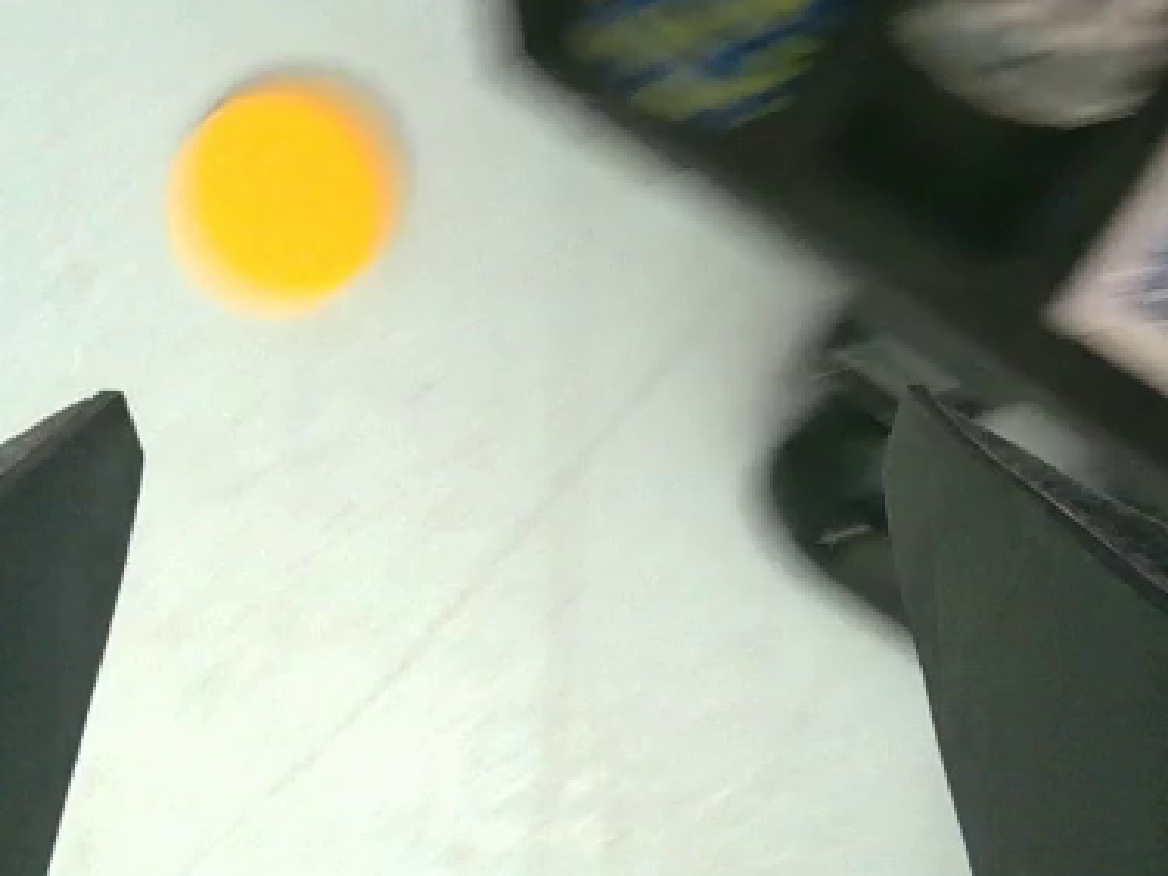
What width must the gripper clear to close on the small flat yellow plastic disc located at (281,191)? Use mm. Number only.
59
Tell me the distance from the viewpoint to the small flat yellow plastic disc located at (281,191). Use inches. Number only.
12.1
